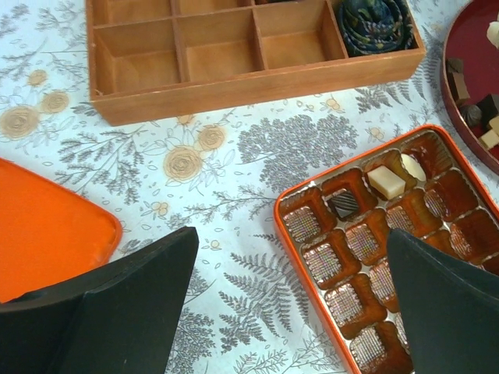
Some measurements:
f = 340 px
If someone blew on the red plate near column 498, row 74 from the side facing away from the middle of the photo, which way would it drift in the image, right or left?
(1) right
(2) left
Answer: 2
If one sentence says the orange tray near column 445, row 209 is not left of centre and another says the orange tray near column 445, row 209 is not right of centre, which sentence is correct, the first or the second?
(1) the second
(2) the first
Answer: 2
